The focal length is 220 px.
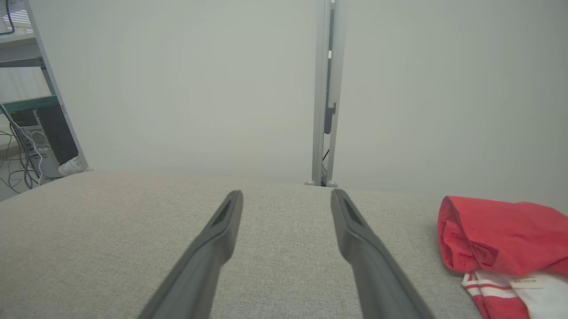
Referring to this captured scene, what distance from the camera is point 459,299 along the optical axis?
0.698 feet

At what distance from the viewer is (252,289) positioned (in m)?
0.225

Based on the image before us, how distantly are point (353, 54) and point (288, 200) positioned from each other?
0.464 metres

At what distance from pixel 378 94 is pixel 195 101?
1.879 ft

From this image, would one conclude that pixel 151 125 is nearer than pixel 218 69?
No

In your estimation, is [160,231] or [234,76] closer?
[160,231]

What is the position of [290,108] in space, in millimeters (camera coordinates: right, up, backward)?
(18, 209, -674)

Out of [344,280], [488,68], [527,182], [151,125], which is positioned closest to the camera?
[344,280]

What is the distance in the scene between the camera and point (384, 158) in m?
0.680

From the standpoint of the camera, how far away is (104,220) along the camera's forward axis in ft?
1.132

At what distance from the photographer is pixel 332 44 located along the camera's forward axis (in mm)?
597

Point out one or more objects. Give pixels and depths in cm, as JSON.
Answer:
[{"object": "computer tower", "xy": [42, 141], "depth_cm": 121.5}, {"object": "garment", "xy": [506, 241], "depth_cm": 22.8}]

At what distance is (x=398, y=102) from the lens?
24.02 inches

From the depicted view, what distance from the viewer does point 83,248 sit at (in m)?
0.285

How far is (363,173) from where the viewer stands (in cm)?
71.7

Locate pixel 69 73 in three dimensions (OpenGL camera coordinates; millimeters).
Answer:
(-795, 383, -775)

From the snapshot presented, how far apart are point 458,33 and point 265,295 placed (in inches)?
28.15

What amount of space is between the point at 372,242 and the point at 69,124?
1220 millimetres
